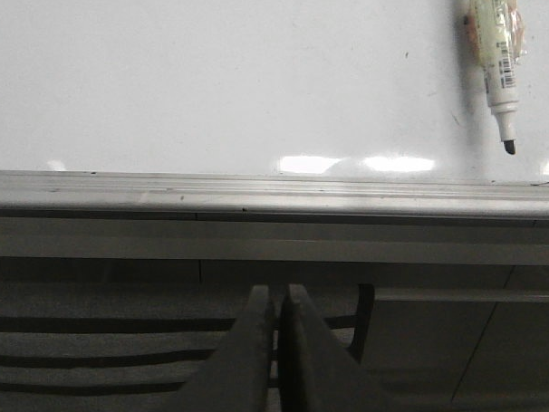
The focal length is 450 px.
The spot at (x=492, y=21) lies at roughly 0.222 metres from the camera.
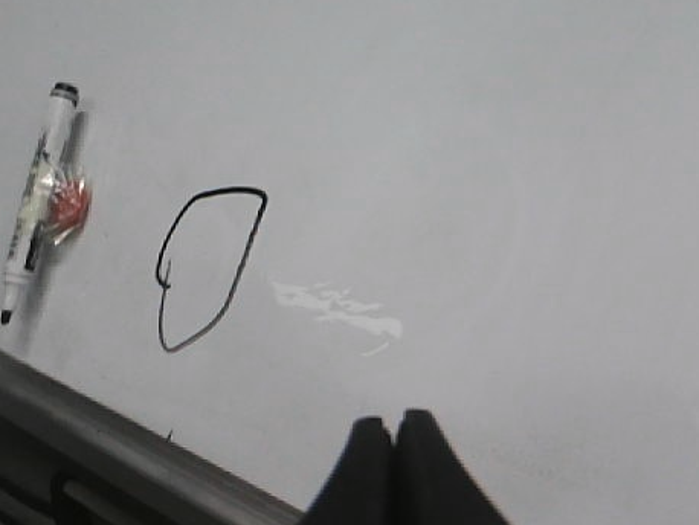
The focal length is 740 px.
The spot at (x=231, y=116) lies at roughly 0.400 metres from the camera.
